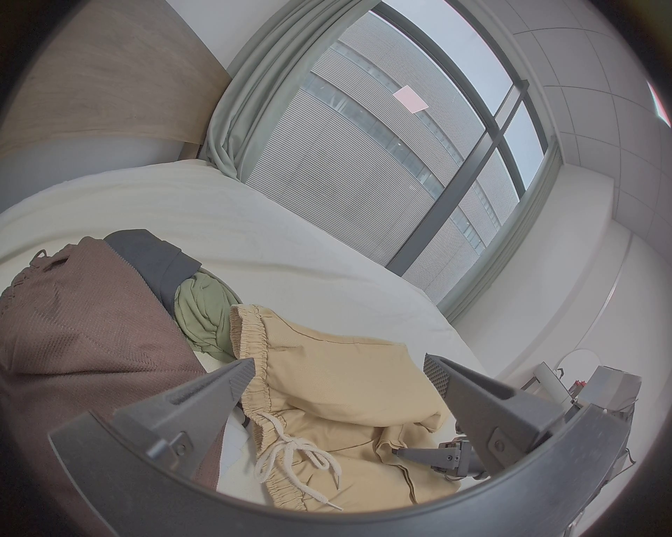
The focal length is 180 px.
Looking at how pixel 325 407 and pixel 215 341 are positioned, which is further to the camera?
pixel 215 341

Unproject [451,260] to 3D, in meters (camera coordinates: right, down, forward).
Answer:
(1.103, -0.077, 1.552)

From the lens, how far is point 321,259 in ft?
2.192

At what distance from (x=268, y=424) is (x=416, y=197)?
60.48 inches

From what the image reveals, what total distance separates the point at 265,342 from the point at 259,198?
85.3cm

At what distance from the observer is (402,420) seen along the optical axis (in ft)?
0.649

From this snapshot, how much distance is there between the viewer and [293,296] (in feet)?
1.266

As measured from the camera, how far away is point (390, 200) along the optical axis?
4.182 feet

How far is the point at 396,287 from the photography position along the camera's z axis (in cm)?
102.4

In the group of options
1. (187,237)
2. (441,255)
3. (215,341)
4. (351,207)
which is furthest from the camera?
(441,255)

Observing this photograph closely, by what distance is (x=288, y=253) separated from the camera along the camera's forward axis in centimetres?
53.5

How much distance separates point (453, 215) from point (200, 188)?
1.678 m

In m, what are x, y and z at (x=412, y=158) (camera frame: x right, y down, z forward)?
(0.552, -0.804, 1.130)

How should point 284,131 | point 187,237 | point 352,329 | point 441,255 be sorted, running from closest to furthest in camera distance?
point 187,237 < point 352,329 < point 284,131 < point 441,255

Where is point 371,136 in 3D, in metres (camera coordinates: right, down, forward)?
(0.234, -0.864, 1.008)

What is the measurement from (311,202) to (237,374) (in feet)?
3.954

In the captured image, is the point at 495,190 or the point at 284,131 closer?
the point at 284,131

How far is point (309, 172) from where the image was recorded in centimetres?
106.2

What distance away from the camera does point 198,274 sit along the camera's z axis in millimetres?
219

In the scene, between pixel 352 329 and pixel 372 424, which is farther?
pixel 352 329

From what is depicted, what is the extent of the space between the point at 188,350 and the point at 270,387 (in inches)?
3.75

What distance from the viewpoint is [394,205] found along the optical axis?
4.284 feet

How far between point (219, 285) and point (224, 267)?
0.094m
